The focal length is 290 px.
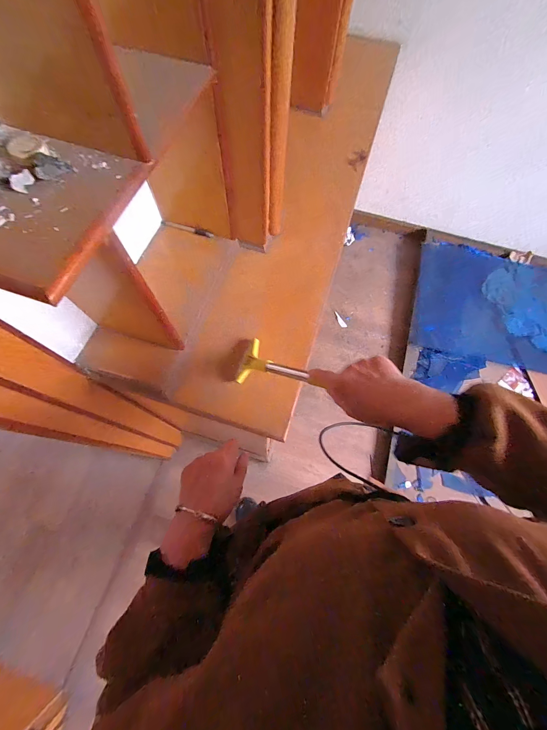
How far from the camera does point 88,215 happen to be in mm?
292

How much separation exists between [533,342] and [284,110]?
1361mm

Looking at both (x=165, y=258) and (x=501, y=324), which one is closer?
(x=165, y=258)

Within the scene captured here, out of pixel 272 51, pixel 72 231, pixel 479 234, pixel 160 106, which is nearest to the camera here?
pixel 72 231

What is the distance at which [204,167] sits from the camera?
650 mm

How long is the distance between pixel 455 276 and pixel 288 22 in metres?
1.27

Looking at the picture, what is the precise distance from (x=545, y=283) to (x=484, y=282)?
21.8 cm

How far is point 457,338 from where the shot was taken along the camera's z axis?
1287 mm

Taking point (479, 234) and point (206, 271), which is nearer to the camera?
point (206, 271)

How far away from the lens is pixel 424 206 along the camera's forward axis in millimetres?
1351

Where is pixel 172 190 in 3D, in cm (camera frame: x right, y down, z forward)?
(-22.9, -39.5, 65.3)

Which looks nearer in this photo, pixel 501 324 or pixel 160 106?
pixel 160 106

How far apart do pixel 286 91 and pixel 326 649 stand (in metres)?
0.73

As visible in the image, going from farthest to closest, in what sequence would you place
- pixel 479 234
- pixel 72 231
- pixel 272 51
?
pixel 479 234 → pixel 272 51 → pixel 72 231

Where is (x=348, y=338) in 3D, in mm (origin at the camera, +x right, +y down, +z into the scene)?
(364, -129, 1398)

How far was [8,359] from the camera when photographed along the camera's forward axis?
0.41 meters

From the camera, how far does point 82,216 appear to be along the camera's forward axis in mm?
290

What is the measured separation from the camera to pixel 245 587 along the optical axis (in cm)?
33.1

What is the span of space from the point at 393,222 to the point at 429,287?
0.43m

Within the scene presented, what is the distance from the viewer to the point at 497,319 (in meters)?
1.25

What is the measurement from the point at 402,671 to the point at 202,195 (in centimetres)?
85.7

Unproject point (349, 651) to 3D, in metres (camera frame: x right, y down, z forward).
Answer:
(0.078, 0.294, 0.295)

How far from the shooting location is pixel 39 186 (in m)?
0.30
